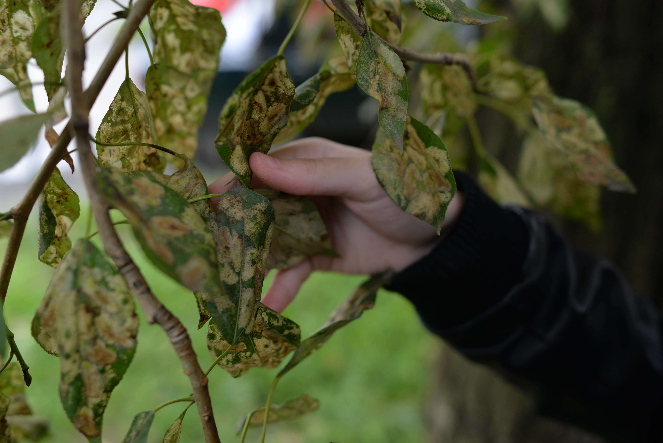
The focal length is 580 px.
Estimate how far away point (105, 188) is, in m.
0.273
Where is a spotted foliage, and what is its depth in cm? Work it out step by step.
Location: (254, 115)
Edge pixels: (231, 170), (282, 56)
Size in pixels = √((282 - 231)² + (170 - 56)²) = 125 px
Physical size ≈ 7.5 cm
Depth = focal length × physical size / size in pixels = 580 × 7.5 / 125 = 34.8 cm
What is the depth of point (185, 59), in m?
0.428
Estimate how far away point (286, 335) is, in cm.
37.8
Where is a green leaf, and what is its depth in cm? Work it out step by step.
Location: (89, 333)
Edge pixels: (87, 241), (91, 436)
Size in pixels = √((91 - 87)² + (436 - 241)²) = 195 px
Physical size ≈ 9.5 cm
Depth = focal length × physical size / size in pixels = 580 × 9.5 / 195 = 28.3 cm
